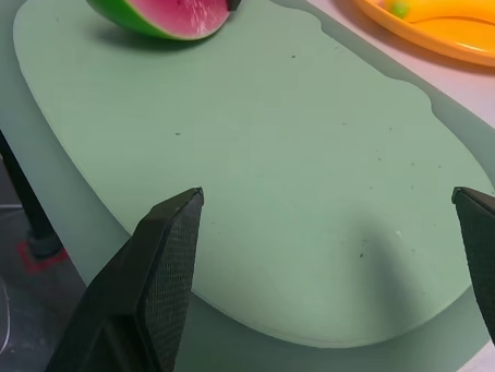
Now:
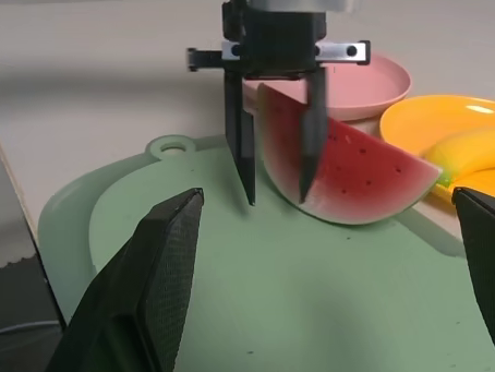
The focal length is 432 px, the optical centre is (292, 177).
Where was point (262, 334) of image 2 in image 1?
[188, 130]
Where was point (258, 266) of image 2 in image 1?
[192, 77]
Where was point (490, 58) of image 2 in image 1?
out of view
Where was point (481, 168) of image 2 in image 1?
[440, 15]
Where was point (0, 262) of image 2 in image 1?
out of view
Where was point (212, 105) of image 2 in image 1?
out of view
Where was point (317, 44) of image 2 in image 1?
out of view
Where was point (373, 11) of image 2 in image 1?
out of view
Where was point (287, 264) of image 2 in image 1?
[222, 78]
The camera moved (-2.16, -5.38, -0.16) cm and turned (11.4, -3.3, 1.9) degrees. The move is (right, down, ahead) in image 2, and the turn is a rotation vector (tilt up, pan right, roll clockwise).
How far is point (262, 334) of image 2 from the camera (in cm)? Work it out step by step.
Match in image 1: (188, 130)
Lens distortion: small
Without the rotation = (188, 130) rotated by (-11.4, 3.3, -1.9) degrees = (214, 219)
Shift in y = 219 - 334 = -115 px
Pixels from centre = 219 - 177 = 42 px
Depth = (focal length * move down - pixels from centre * move ahead) / shift = (432 * (-5.38) - 42 * (-0.16)) / (-115) = (-2324.16 - (-6.72)) / (-115) = -2317.44 / (-115) = 20.2 cm
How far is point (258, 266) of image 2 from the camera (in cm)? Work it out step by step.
Match in image 1: (192, 77)
Lens distortion: small
Without the rotation = (192, 77) rotated by (-11.4, 3.3, -1.9) degrees = (218, 168)
Shift in y = 168 - 266 = -98 px
Pixels from centre = 168 - 177 = -9 px
Depth = (focal length * move down - pixels from centre * move ahead) / shift = (432 * (-5.38) - (-9) * (-0.16)) / (-98) = (-2324.16 - 1.44) / (-98) = -2325.6 / (-98) = 23.7 cm
